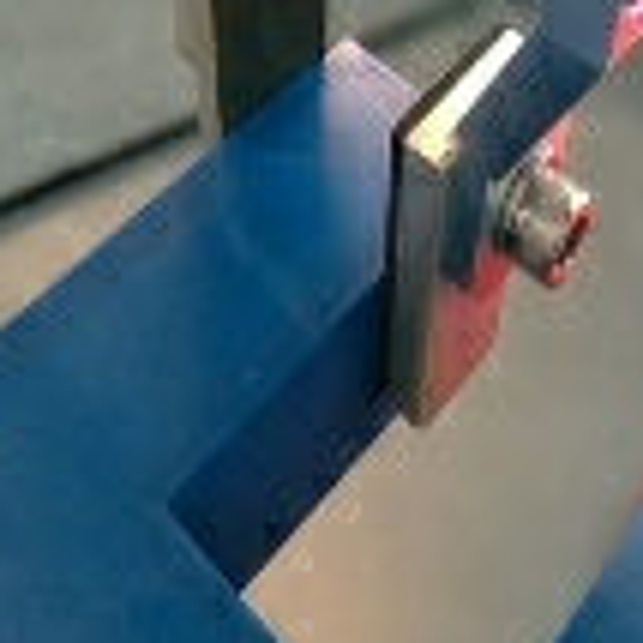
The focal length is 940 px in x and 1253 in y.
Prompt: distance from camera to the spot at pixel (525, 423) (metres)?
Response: 0.308 m from the camera.

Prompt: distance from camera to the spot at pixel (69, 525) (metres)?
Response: 0.112 m from the camera.

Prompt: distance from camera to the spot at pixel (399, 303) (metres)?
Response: 0.134 m from the camera.

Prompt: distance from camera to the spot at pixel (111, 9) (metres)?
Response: 0.382 m from the camera.

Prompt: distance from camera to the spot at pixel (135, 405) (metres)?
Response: 0.122 m from the camera.

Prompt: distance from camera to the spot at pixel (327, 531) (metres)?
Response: 0.260 m from the camera.

